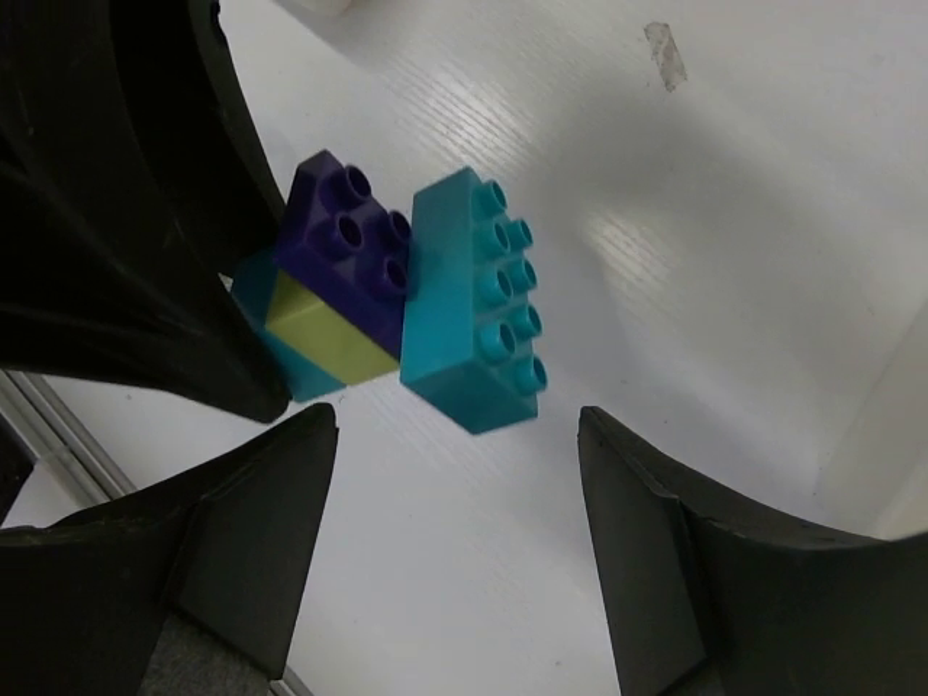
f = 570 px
<question>Is the cyan brick seen at [255, 276] less than 4 centimetres from the gripper's fingertips?
A: Yes
B: No</question>
<answer>B: No</answer>
<question>lateral offset of the teal-and-purple plastic brick seen at [471, 325] from the gripper fingers?</question>
<answer>right: 0.5 centimetres</answer>
